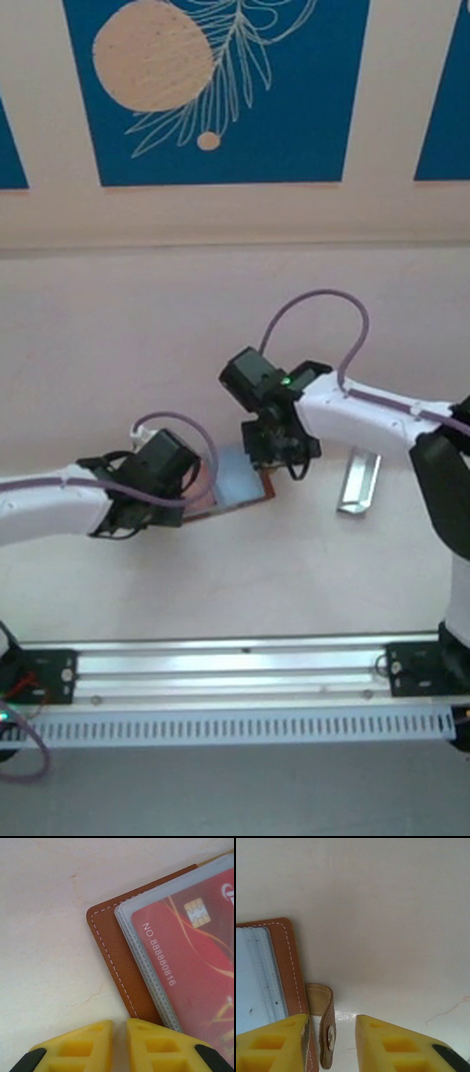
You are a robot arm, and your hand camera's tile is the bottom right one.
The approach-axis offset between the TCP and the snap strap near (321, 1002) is 1 in.
